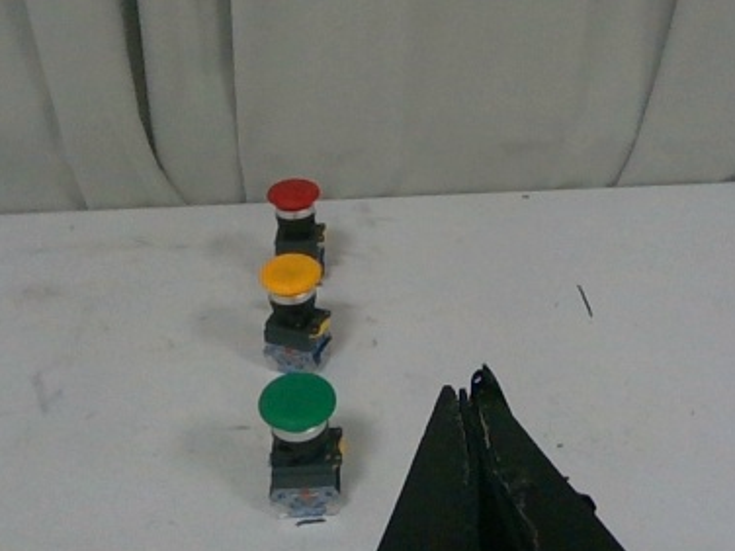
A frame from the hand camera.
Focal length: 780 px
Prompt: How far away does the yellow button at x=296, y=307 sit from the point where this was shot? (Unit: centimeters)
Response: 48.3 cm

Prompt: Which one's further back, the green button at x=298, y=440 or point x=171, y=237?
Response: point x=171, y=237

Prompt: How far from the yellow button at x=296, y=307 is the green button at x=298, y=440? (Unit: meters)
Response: 0.115 m

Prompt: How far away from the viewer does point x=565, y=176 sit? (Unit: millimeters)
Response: 688 mm

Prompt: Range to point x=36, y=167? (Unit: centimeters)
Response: 66.0 cm

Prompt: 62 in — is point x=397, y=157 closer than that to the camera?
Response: yes

